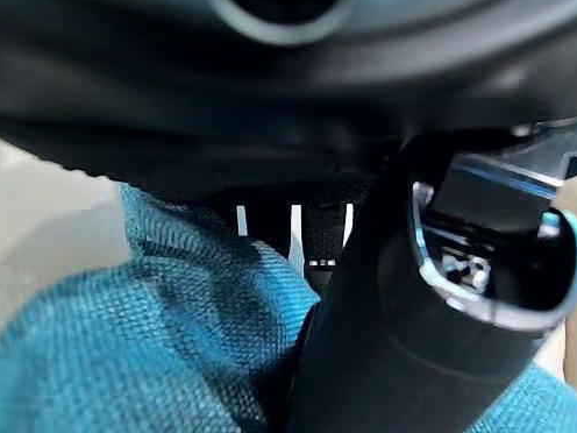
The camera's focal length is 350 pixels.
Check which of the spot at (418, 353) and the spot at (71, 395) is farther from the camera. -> The spot at (71, 395)
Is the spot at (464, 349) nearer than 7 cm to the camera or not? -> Yep
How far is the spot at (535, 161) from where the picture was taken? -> 5.5 cm
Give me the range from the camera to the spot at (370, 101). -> 5.2 cm
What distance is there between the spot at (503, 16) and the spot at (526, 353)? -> 4.7 cm
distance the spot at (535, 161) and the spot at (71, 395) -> 10.5 cm
